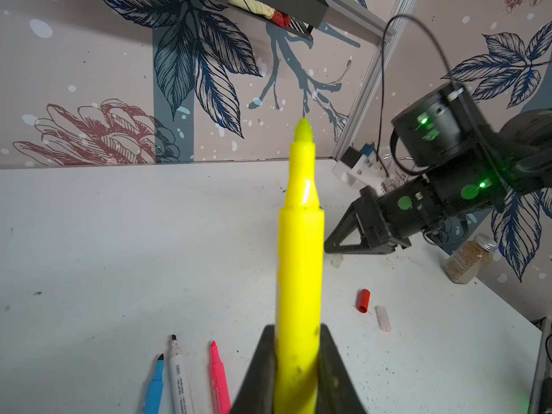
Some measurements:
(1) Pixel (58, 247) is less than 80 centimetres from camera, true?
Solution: Yes
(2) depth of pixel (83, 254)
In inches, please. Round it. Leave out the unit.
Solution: 14
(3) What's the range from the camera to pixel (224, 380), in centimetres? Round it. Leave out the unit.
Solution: 26
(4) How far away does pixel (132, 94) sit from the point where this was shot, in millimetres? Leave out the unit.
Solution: 490
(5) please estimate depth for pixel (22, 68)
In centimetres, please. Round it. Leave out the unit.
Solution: 40
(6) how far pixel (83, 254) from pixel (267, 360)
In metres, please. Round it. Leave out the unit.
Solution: 0.38
